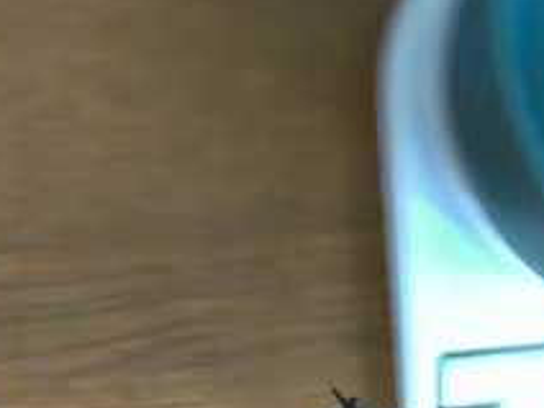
- Tell me the distance between the camera and the surface at x=73, y=147. Give it in centimetres.
- Seen from the camera, the surface at x=73, y=147 lies at a depth of 26.3 centimetres.
- Tell me the distance between the camera and the surface at x=452, y=14. Give it in centimetres.
- The surface at x=452, y=14 is at a depth of 25.5 centimetres.
- 10 centimetres: is the surface at x=363, y=186 farther than that from the camera?
- Yes
- Can you estimate how far the surface at x=60, y=337 is from the surface at x=193, y=70, in centimetres?
- The 3D distance between the surface at x=193, y=70 and the surface at x=60, y=337 comes to 9.4 centimetres.
